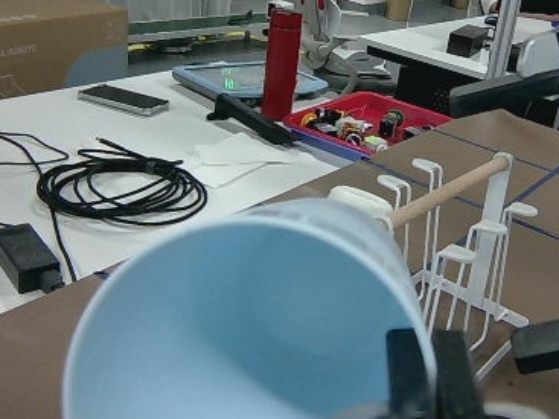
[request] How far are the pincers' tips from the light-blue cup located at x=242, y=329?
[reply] Something like 7.0cm.
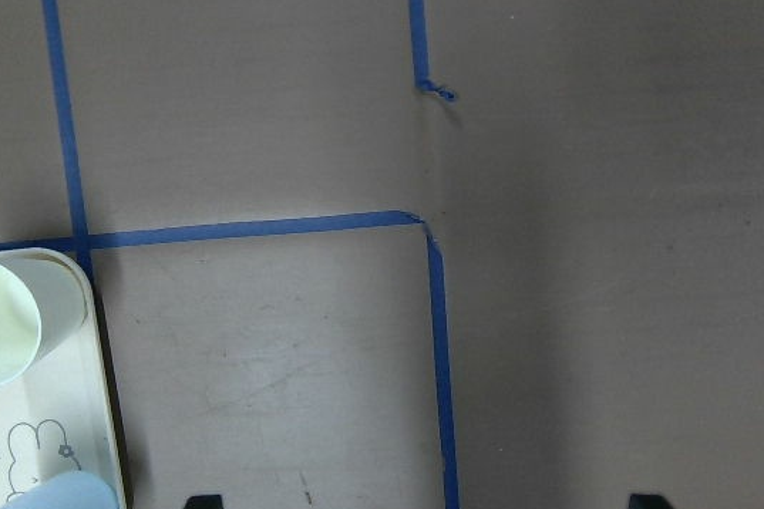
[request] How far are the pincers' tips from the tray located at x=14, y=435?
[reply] Something like 41.8cm.
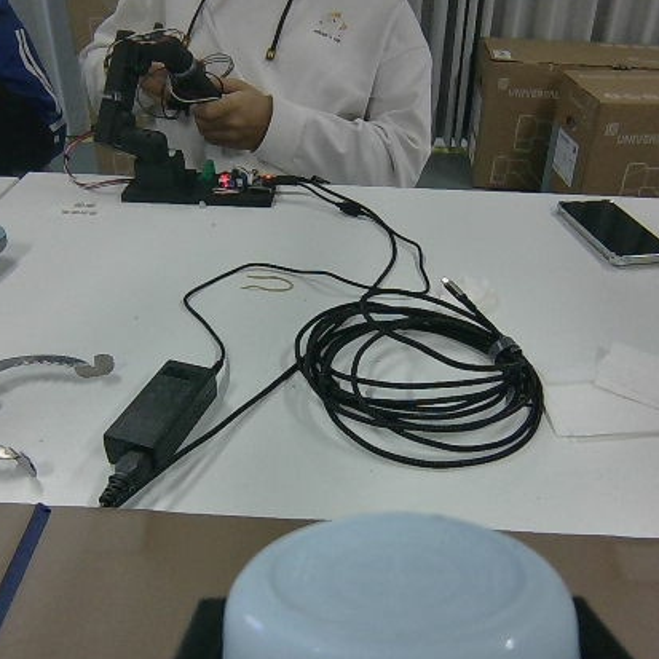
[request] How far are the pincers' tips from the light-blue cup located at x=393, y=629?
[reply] Something like 5.1cm.
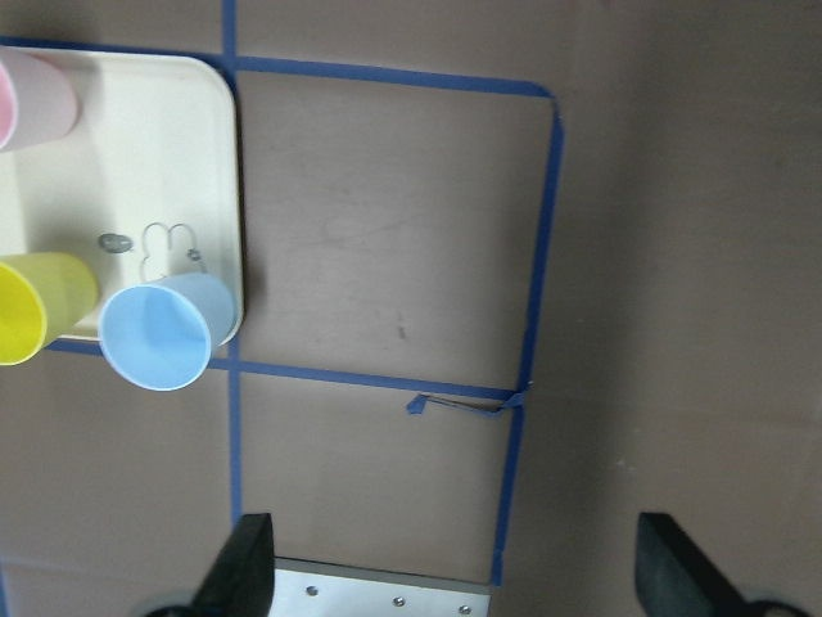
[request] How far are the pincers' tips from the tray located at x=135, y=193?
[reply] Something like 41.4cm.
